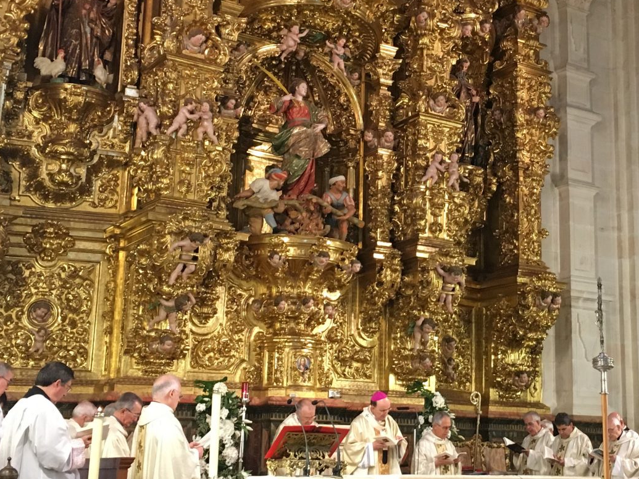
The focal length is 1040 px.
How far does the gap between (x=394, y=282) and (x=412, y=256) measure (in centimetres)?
41

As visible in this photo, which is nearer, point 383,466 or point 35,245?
point 383,466

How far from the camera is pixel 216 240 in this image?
11703 millimetres

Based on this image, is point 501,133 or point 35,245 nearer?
point 35,245

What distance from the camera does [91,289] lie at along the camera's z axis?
11.7 meters

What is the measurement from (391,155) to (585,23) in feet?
15.0

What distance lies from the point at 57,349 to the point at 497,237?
5.87 m

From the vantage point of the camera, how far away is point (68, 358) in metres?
11.4

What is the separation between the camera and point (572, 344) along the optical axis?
14531 millimetres

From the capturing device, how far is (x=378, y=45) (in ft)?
44.2

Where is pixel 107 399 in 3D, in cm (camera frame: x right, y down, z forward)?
(-216, 164, 1115)

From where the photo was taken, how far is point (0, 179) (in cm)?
1141

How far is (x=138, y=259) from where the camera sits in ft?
37.1

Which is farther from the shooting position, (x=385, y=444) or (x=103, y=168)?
(x=103, y=168)

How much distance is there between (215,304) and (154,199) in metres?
1.62

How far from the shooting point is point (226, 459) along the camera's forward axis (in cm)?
1012

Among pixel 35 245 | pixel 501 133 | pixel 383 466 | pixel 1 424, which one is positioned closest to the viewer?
pixel 1 424

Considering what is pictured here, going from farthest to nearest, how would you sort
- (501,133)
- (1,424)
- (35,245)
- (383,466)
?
(501,133) > (35,245) > (383,466) > (1,424)

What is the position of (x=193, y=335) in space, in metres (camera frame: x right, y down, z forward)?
(-1.39, 1.07, 11.98)

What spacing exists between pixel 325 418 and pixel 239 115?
365 centimetres

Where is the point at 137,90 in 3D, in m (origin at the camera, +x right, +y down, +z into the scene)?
(-2.02, -1.68, 11.97)

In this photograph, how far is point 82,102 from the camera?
11.8m

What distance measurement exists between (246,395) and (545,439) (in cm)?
370
